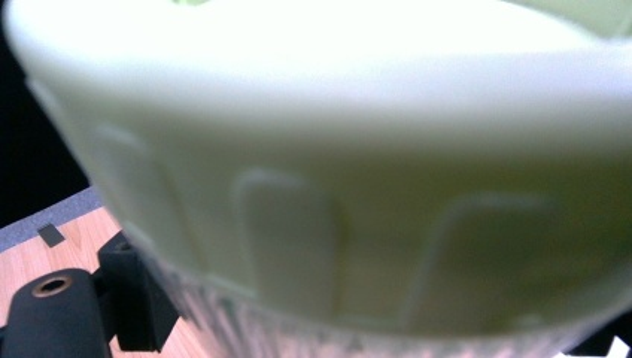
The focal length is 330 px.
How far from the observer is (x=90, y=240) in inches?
18.80

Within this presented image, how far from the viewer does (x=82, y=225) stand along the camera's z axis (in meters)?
0.499

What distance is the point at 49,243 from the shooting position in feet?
1.548

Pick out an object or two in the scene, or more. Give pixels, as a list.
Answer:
- green lid (336, 149)
